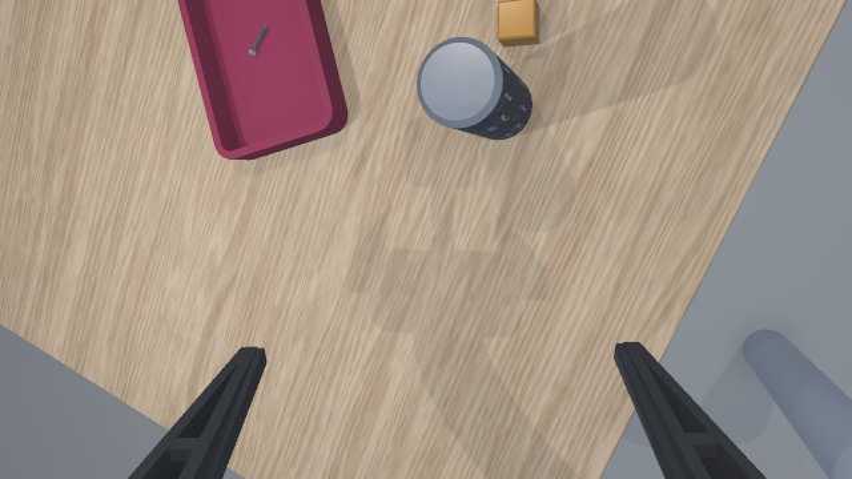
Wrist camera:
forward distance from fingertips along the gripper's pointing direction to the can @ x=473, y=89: 24 centimeters
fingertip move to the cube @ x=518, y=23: right 6 centimeters; up 2 centimeters; forward 35 centimeters
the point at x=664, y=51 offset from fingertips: right 17 centimeters; up 0 centimeters; forward 34 centimeters
